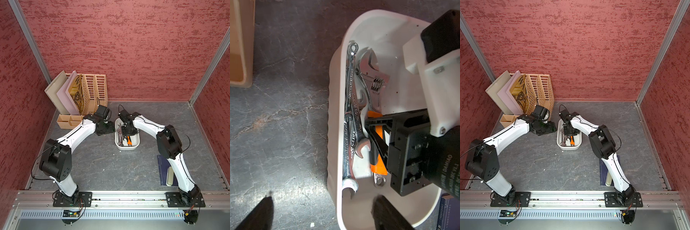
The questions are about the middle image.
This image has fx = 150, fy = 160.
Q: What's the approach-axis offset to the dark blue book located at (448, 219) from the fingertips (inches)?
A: 5.1 inches
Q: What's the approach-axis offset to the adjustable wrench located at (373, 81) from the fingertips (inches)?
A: 6.5 inches
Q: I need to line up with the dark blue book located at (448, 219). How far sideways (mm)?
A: right: 272 millimetres
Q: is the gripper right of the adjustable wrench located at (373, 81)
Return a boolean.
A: false
